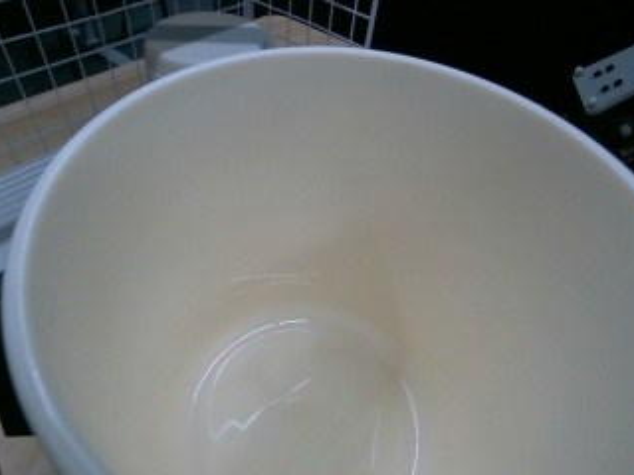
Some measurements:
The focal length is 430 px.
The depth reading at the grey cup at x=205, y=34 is twenty-seven centimetres.
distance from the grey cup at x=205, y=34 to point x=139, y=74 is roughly twenty-six centimetres
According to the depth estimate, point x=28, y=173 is thirty-four centimetres from the camera.
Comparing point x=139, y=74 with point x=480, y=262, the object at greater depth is point x=139, y=74.
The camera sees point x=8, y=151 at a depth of thirty-seven centimetres.
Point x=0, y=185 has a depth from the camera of thirty-two centimetres.
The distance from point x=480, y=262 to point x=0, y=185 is thirty-six centimetres.
